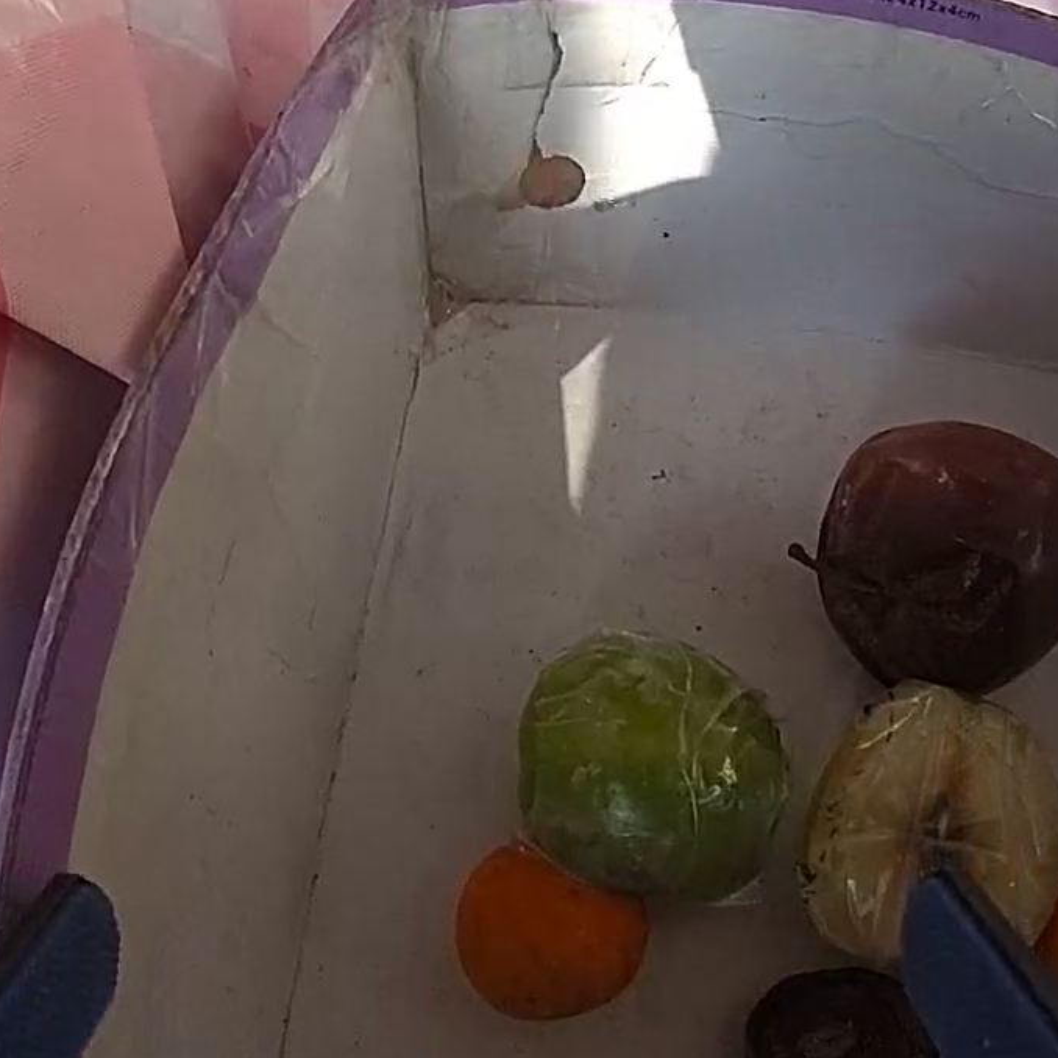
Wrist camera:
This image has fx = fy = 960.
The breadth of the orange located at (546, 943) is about 3.8 cm.
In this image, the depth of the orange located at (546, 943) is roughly 17.7 cm.
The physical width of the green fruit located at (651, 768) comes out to 5.3 cm.
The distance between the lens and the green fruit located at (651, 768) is 17.7 cm.
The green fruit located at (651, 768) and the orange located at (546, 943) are 3.9 cm apart.
